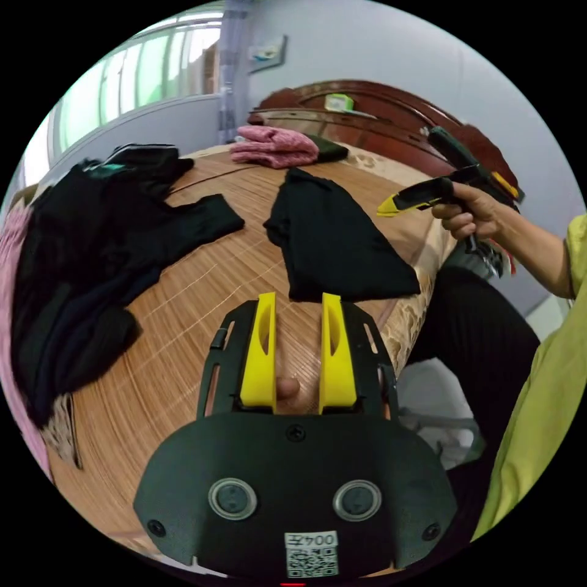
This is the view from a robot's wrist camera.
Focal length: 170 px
camera to the point at [288, 159] distance pls
Use centimetres. Tell me briefly.

Maybe 67.6 cm.

Which is nearer to us in this shot, the point at [152, 359] or the point at [446, 298]? Answer in a sentence.

That's the point at [152, 359].

Quick one: the point at [276, 173] nearer the lens than the point at [166, 421]? (Y/N)

N.

Which one is more distant from the lens: the point at [234, 279] or the point at [347, 155]? Answer in a sentence.

The point at [347, 155], it's more distant.

Compute the norm of the vector from the point at [166, 421] to the point at [446, 298]. Use centimetres. Tell me briefly.

About 61.2 cm apart.

